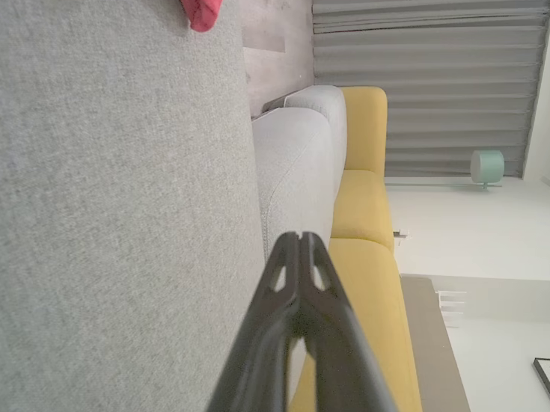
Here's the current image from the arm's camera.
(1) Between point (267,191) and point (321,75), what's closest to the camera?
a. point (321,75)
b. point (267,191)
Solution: b
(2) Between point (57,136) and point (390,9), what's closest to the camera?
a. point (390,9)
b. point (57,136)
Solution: b
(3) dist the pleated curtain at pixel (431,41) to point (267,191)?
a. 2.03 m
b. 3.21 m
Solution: b
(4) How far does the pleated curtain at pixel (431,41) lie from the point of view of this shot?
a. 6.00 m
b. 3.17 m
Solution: b
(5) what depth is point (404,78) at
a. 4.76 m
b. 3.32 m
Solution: b
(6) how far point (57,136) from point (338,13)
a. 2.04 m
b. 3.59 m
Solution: b
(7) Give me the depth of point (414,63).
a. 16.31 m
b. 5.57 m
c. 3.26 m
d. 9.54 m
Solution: c
